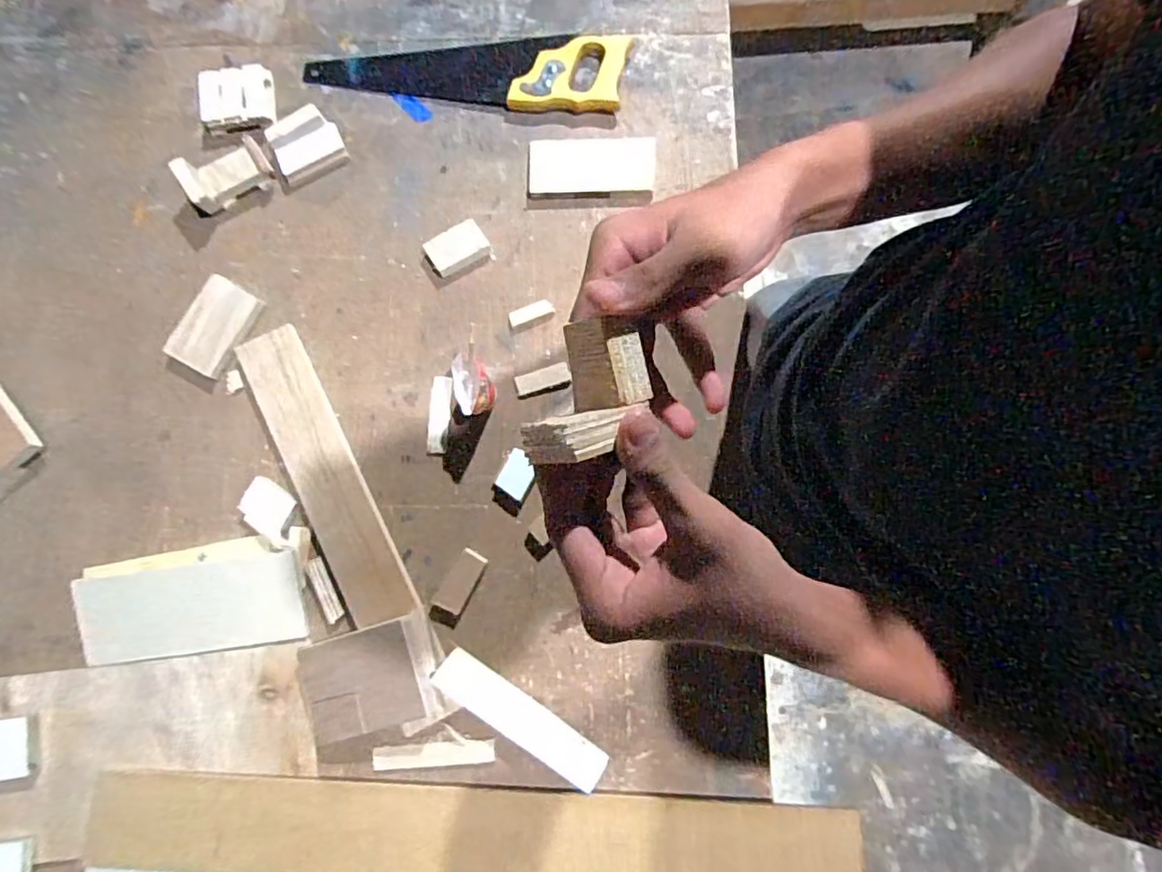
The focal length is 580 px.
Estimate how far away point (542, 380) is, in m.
0.674
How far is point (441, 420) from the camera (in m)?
0.671
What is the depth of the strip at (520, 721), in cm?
61.7
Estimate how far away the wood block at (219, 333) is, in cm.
69.0
